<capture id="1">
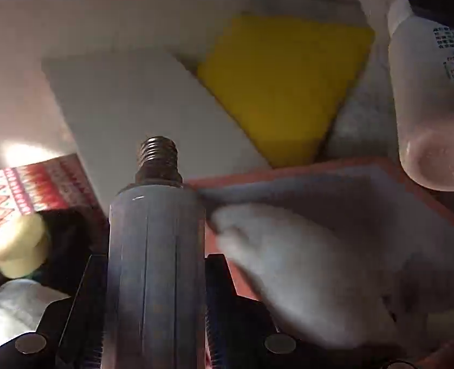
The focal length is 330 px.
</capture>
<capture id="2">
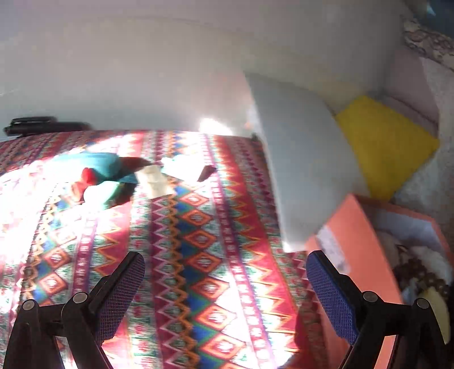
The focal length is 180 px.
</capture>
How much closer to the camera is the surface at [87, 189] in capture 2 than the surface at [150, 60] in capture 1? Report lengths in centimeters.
28.3cm.

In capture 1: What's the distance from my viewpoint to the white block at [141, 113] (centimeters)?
47.3cm.

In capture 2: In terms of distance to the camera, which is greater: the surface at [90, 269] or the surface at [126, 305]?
The surface at [90, 269].

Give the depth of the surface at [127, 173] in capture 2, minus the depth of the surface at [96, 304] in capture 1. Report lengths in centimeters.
25.1cm.

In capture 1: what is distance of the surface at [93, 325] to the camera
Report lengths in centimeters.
8.4cm.

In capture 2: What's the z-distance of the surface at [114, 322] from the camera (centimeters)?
5.1cm.

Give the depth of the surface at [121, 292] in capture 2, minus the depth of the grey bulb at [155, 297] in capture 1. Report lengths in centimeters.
-3.0cm.

